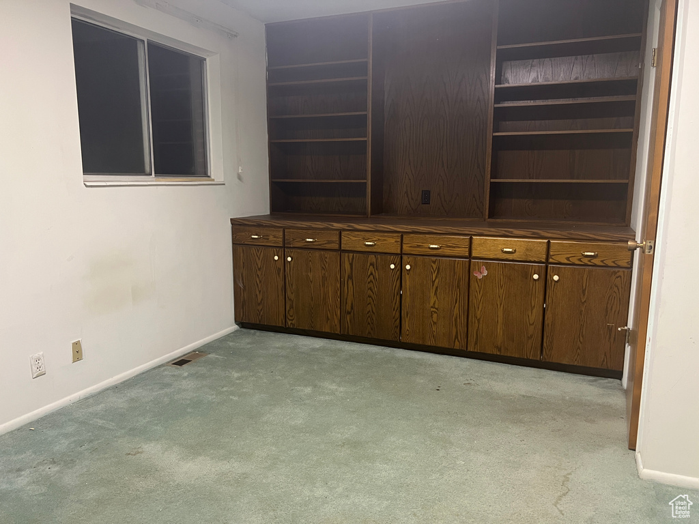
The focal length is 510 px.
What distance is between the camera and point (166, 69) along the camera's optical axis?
10.8 feet

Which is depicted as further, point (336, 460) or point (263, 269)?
point (263, 269)

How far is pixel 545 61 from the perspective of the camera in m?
3.48

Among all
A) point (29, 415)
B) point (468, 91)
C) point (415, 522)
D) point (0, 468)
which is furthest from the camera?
point (468, 91)

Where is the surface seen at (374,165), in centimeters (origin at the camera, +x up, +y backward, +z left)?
(74, -389, -19)

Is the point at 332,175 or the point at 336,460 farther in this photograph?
the point at 332,175

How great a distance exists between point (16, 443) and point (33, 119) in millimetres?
1491

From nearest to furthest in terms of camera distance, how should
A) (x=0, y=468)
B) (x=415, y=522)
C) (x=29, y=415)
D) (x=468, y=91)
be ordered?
(x=415, y=522), (x=0, y=468), (x=29, y=415), (x=468, y=91)

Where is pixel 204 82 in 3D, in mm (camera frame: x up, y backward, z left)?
(1268, -3578, 1027)

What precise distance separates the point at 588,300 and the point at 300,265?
1.91 m

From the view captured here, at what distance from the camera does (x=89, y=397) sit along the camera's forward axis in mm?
2736

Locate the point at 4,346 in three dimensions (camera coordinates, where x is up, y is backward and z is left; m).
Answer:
(-0.39, -2.33, 1.59)

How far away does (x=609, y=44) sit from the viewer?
127 inches

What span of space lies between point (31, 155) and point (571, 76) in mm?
3278

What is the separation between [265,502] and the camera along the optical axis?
6.03 feet

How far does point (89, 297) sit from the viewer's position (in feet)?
8.99

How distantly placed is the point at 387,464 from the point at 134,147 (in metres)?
2.32

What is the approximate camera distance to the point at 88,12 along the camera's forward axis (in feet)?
8.68

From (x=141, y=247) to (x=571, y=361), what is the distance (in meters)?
2.68

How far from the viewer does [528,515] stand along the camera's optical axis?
176 centimetres

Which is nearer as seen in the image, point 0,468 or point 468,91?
point 0,468

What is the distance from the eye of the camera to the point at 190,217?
344cm

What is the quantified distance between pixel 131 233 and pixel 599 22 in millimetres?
3264
